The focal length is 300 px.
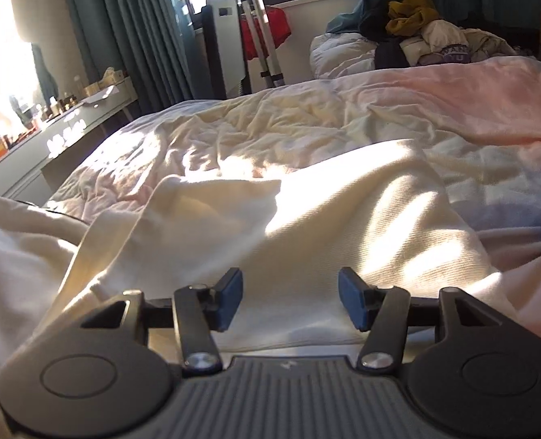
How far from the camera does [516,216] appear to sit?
19.2 cm

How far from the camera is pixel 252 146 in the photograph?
423 mm

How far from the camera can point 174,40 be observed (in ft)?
4.648

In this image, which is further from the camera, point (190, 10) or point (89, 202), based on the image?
point (190, 10)

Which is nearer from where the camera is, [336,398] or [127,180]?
[336,398]

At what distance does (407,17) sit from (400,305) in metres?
1.211

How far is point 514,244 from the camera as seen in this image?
17.3 centimetres

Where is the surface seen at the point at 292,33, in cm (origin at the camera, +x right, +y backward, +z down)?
(10.0, -134.4, -95.6)

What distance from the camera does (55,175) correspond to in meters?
1.458

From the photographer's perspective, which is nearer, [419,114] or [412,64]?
[419,114]

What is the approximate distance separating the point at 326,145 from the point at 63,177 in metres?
1.776

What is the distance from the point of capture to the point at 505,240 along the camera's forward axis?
175 mm

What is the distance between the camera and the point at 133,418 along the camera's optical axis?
0.040 metres

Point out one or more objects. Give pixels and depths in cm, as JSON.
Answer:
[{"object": "bed", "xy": [488, 114], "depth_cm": 31.3}]

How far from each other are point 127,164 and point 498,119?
1.896ft

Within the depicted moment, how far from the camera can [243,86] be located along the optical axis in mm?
1176

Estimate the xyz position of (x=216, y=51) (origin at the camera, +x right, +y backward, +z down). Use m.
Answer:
(-0.177, -0.833, -0.523)

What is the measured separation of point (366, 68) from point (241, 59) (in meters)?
0.495
